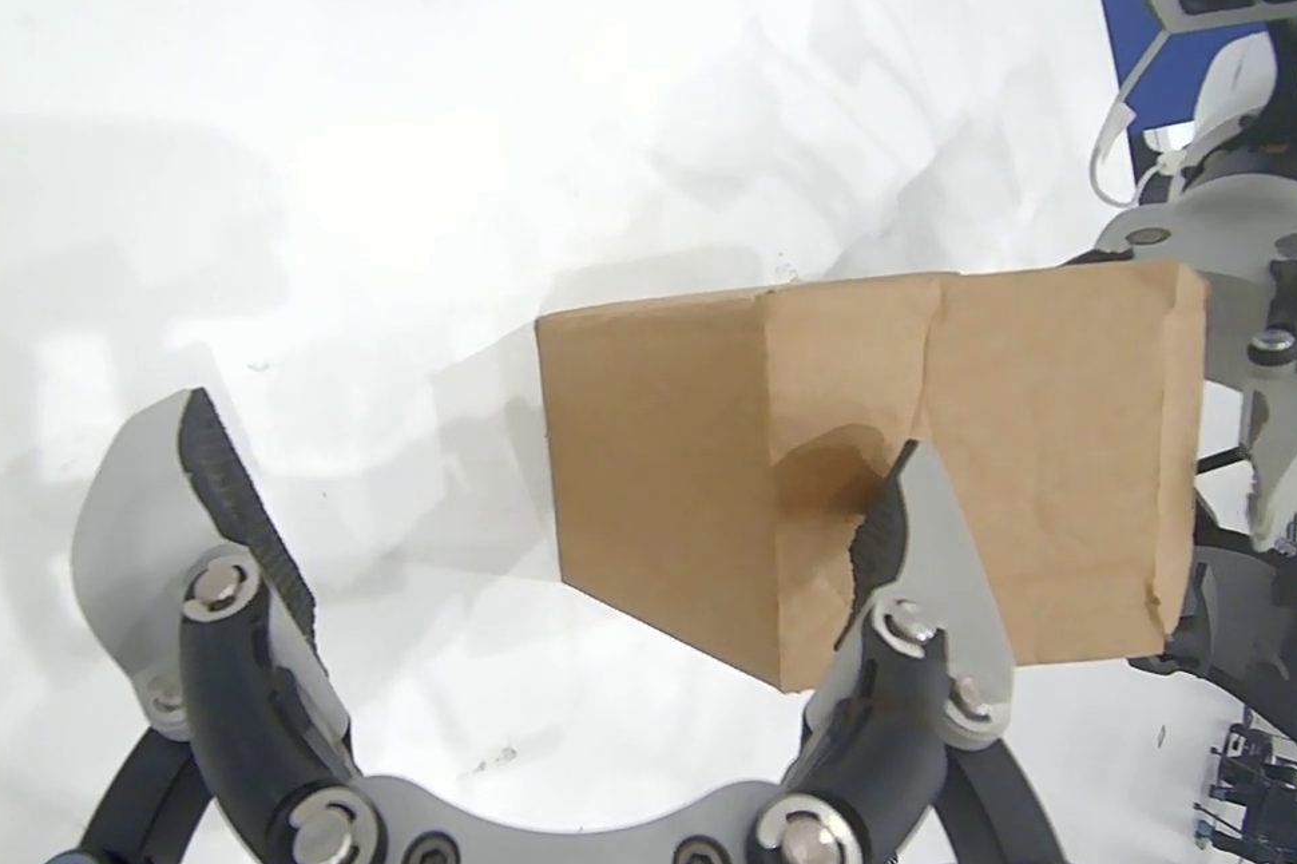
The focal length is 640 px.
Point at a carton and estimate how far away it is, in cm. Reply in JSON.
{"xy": [972, 450], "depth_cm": 11.9}
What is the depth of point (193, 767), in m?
0.078
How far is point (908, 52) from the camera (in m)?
0.284
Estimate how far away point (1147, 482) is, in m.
0.119
